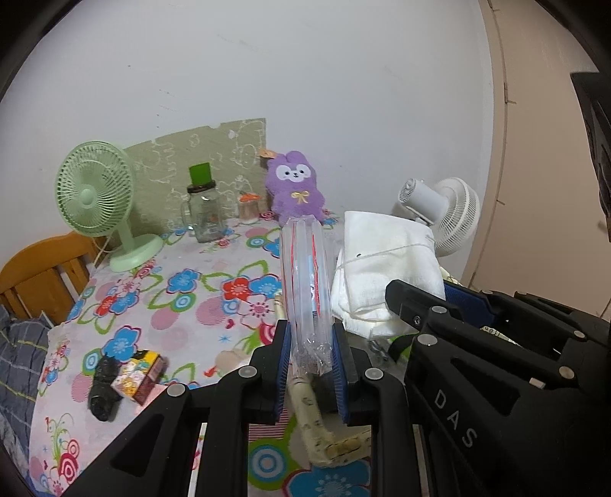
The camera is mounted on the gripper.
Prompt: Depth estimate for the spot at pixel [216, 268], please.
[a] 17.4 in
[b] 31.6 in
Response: a

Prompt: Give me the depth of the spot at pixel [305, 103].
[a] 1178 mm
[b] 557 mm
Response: b

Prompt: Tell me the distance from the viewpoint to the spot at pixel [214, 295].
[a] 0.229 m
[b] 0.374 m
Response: b

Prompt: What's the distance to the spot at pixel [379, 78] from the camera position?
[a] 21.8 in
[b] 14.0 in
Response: a

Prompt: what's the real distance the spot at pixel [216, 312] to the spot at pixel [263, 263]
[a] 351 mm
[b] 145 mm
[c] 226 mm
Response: b

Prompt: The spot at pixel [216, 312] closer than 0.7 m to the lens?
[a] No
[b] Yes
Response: b

